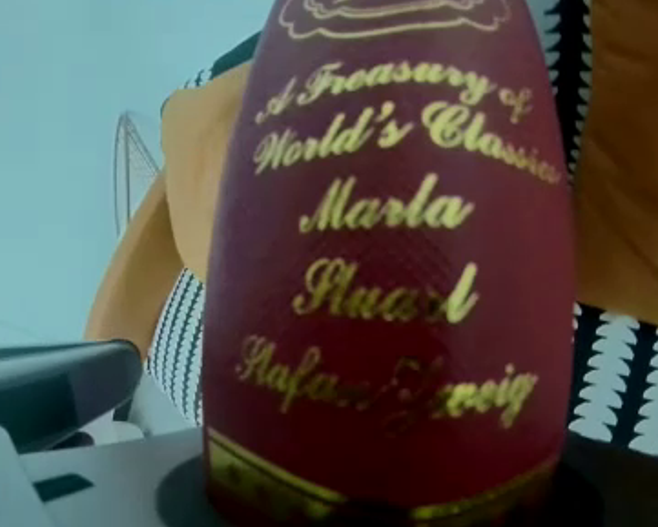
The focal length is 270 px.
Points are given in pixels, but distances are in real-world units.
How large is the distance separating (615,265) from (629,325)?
8.1cm

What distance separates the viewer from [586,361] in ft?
0.636

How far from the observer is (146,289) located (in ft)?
2.266

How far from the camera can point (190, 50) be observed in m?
0.470

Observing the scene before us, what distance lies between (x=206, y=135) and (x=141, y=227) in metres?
0.498

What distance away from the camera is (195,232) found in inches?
16.50

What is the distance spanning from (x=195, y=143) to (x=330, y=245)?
14.80 inches

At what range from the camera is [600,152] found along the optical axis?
0.451ft

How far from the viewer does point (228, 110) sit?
28.5cm

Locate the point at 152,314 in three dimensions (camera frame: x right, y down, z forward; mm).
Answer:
(-479, 132, 703)

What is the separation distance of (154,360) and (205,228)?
0.512m

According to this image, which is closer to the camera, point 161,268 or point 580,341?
point 580,341

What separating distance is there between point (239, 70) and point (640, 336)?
0.527 m

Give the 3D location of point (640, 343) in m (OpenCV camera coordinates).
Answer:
(0.306, 0.082, 0.161)

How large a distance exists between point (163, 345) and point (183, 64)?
644mm

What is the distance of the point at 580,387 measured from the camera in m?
0.191

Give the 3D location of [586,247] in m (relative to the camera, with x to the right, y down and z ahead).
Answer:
(0.232, -0.017, 0.184)

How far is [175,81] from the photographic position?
1.895 ft

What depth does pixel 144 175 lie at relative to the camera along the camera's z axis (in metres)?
0.906
